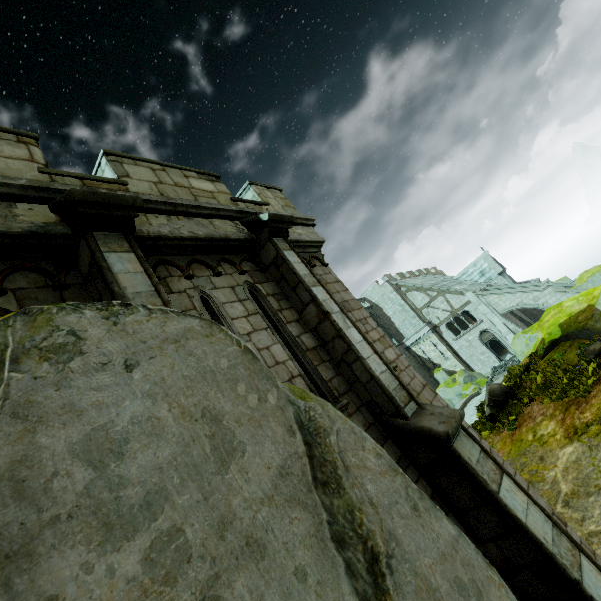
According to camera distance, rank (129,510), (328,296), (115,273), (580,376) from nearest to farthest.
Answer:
(129,510), (115,273), (328,296), (580,376)

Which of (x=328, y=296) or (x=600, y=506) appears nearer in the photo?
(x=328, y=296)

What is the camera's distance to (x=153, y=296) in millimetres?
3568

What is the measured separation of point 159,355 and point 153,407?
11.6 inches

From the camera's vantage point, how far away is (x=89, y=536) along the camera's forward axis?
1105 mm

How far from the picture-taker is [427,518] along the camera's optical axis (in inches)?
78.4

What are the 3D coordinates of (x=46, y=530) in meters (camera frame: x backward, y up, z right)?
(-1.06, -0.78, -0.86)

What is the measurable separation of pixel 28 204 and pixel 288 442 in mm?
4120

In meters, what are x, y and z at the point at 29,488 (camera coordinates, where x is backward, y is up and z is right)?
(-1.11, -0.66, -0.95)

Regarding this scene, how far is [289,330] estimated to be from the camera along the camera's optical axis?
5286 mm

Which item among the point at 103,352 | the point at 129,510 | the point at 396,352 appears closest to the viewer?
the point at 129,510

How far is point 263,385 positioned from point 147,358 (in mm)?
710

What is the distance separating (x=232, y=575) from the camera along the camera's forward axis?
4.14 ft

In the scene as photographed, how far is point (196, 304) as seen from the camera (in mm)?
4487

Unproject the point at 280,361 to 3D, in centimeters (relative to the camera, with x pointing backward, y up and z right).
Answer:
(-471, -90, -30)

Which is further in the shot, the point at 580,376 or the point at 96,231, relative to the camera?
the point at 580,376

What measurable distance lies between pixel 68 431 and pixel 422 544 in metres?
1.91

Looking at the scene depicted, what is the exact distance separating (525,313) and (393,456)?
132ft

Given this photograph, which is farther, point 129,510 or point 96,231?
point 96,231

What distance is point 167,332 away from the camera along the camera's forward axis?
184cm

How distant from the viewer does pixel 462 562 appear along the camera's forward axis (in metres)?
1.89

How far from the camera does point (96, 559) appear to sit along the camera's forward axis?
42.4 inches

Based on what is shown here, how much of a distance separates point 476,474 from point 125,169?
6925 millimetres
